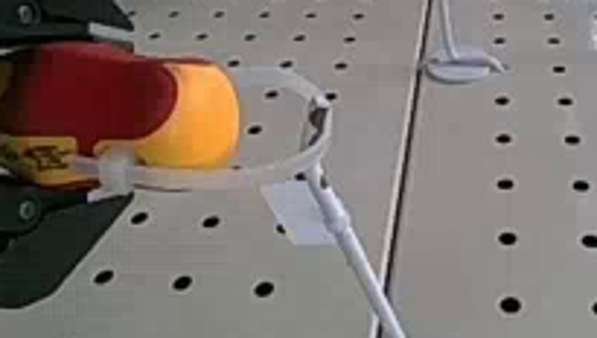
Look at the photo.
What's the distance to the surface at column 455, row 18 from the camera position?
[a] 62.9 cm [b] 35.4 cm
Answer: b
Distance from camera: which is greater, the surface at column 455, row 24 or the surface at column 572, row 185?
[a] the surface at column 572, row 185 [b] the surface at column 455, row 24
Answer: b
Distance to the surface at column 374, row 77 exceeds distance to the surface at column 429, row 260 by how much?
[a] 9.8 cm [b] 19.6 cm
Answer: a
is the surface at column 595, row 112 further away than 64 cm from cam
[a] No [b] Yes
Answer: a
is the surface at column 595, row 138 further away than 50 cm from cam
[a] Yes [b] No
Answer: b
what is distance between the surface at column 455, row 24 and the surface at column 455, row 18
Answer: 0.8 cm
